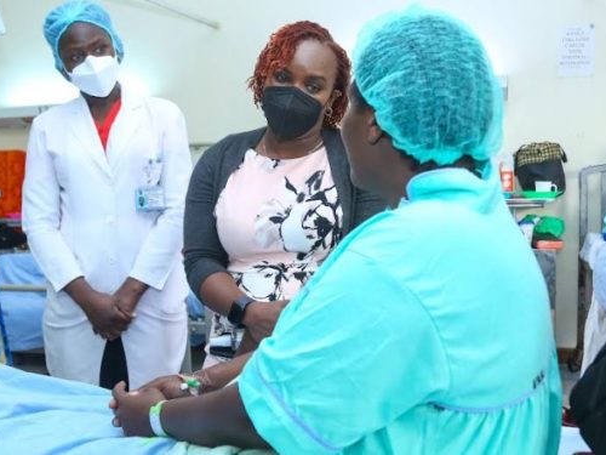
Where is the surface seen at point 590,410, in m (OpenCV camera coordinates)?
(0.39, 0.25, 0.87)

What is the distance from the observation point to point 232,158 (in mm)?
1540

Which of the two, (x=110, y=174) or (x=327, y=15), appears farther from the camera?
(x=327, y=15)

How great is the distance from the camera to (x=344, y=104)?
1.57 meters

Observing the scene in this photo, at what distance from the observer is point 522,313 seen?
0.83 m

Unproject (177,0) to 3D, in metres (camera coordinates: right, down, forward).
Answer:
(-0.95, -1.71, 4.66)

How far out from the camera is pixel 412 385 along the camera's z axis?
0.75m

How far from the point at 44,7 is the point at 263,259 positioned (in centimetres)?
438

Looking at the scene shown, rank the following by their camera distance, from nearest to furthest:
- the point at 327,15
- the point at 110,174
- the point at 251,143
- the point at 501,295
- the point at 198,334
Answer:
the point at 501,295, the point at 251,143, the point at 110,174, the point at 198,334, the point at 327,15

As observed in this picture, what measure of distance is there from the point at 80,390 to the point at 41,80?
4251 mm

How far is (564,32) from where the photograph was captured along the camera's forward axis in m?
4.07

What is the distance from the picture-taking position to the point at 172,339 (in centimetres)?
199

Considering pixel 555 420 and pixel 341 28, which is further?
pixel 341 28

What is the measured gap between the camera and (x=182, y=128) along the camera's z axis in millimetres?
2050

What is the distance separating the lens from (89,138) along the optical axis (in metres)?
1.94

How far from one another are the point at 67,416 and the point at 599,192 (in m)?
3.83

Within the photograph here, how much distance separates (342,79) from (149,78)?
11.7 feet

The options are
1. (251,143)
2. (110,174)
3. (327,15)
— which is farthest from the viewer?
(327,15)

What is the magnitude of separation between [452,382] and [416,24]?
1.58ft

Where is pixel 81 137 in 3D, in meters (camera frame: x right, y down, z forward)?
(-0.70, -0.28, 1.94)

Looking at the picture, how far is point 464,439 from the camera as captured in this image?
0.79 metres

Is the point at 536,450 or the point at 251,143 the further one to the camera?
the point at 251,143

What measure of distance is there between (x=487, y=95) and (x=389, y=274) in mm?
326
